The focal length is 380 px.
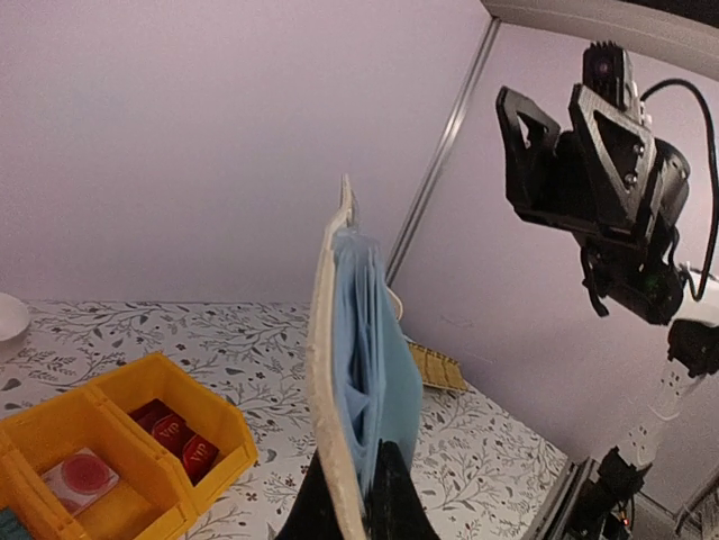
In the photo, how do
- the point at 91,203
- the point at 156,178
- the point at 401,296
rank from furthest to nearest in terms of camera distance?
the point at 401,296 → the point at 156,178 → the point at 91,203

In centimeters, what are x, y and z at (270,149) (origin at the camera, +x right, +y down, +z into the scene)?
(-16.4, -22.0, 69.8)

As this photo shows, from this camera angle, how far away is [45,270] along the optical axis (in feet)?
1.603

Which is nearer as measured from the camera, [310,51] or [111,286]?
[111,286]

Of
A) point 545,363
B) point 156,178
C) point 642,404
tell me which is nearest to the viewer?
point 156,178

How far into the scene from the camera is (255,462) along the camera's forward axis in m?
0.430

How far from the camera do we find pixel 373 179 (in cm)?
92.6

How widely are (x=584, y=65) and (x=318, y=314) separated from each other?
0.275 meters

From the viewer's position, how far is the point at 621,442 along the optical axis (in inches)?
18.85

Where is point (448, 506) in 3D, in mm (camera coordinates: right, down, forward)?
(134, 349, 466)

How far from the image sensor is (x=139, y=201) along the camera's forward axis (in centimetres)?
56.8

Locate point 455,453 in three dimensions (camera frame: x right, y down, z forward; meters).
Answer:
(0.174, 0.329, 0.596)

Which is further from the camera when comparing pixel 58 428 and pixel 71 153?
pixel 71 153

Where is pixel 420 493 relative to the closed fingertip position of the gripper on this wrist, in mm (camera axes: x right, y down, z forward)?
(93, 277, 385)

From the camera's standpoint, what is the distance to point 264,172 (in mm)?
714

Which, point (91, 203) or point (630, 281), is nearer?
point (630, 281)

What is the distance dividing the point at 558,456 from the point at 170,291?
881mm

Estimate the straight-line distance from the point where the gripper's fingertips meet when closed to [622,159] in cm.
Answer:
20.3

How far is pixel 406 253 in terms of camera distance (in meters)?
1.103

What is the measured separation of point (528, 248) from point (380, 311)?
34.36 inches

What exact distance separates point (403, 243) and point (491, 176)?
12.41 inches

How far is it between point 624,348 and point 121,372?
0.920 meters

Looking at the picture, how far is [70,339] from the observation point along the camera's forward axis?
0.462 meters

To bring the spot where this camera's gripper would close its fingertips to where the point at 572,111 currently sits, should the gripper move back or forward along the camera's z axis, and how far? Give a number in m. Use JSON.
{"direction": "forward", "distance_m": 0.058}

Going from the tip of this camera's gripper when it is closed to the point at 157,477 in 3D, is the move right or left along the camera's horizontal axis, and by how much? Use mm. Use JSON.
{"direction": "left", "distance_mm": 188}

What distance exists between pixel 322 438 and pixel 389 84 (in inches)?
34.45

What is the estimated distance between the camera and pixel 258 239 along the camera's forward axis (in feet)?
2.558
